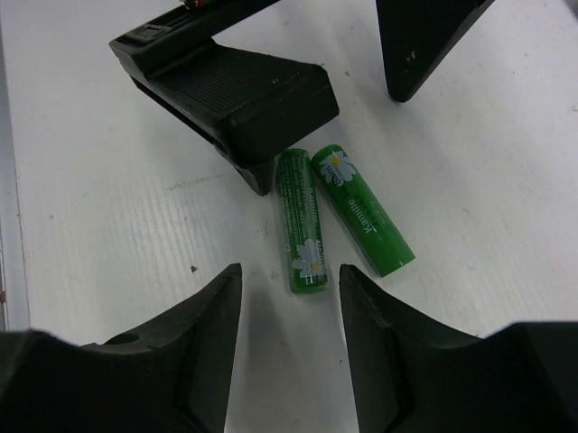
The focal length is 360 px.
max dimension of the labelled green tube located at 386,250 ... 67 millimeters
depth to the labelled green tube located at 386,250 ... 159 millimeters
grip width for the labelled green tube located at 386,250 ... 18 millimeters
